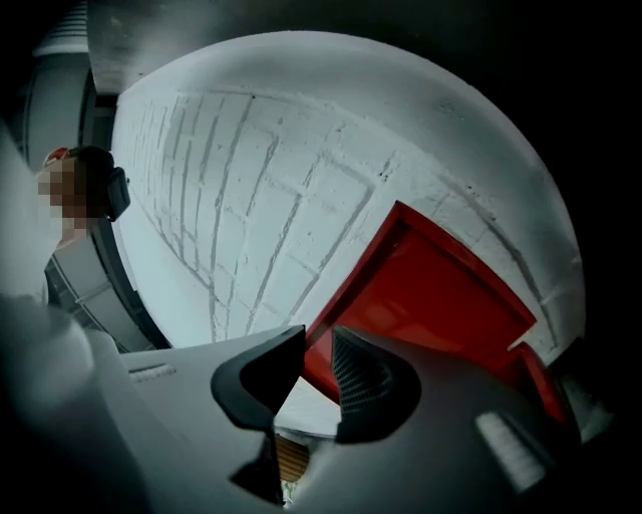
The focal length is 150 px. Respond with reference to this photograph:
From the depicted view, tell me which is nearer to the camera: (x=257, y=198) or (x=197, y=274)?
(x=257, y=198)

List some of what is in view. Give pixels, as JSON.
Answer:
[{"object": "lid", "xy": [431, 291]}]

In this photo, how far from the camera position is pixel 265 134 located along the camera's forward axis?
14.3 centimetres

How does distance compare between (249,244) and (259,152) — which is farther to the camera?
(249,244)

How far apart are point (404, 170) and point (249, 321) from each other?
36.6 centimetres

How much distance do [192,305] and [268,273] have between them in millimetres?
416

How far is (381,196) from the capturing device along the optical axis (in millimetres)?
134

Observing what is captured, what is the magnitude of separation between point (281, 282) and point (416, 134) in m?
0.24

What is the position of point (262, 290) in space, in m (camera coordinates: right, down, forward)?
(-0.099, 0.060, 0.240)

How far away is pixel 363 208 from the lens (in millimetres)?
144

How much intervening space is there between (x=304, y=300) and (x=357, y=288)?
87 mm

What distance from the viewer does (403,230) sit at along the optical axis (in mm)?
143

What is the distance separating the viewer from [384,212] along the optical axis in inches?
5.47

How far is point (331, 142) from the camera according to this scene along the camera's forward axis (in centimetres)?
12.8

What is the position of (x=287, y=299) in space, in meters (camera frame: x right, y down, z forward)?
(-0.053, 0.070, 0.229)

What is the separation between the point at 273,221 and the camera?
0.604 feet

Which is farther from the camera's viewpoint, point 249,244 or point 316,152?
point 249,244

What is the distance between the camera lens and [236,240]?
0.22 metres
